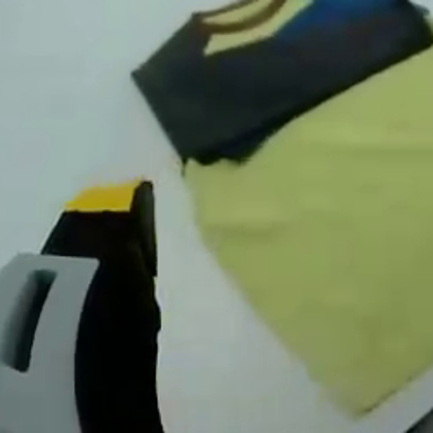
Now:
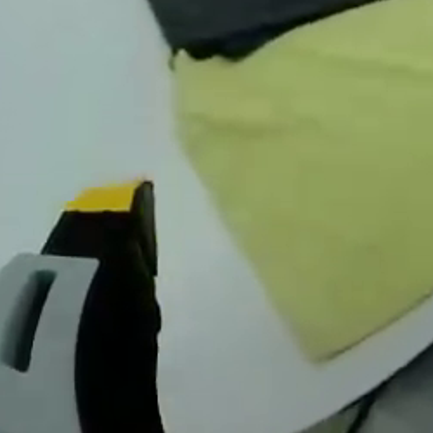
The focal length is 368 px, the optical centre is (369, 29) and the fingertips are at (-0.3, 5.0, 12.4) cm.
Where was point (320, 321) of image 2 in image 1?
[351, 383]
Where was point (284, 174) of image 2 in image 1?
[302, 266]
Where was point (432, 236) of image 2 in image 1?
out of view
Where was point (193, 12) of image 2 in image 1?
[194, 116]
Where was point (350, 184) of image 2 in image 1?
[362, 266]
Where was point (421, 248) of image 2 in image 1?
out of view
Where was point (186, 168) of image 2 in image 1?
[212, 271]
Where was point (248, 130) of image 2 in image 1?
[263, 231]
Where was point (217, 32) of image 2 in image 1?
[220, 135]
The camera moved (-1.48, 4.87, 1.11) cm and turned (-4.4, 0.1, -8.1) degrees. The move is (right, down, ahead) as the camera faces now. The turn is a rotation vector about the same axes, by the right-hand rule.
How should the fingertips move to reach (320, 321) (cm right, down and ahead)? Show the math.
Same point in image 1: (351, 383)
Lens distortion: too large to triangulate
Estimated depth ≈ 15.3 cm
Right of the camera ≈ -2.7 cm
Down from the camera ≈ 16.0 cm
From the fingertips = (right, down, depth) - fingertips = (-2.7, 16.0, 15.3) - (-0.3, 5.0, 12.4) = (-2.4, 11.0, 2.9) cm
Is that point where the fingertips would close? no
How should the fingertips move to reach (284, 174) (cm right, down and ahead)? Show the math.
Same point in image 1: (302, 266)
Lens distortion: too large to triangulate
Estimated depth ≈ 21.9 cm
Right of the camera ≈ -5.4 cm
Down from the camera ≈ 9.3 cm
From the fingertips = (right, down, depth) - fingertips = (-5.4, 9.3, 21.9) - (-0.3, 5.0, 12.4) = (-5.1, 4.3, 9.5) cm
Is that point where the fingertips would close? no
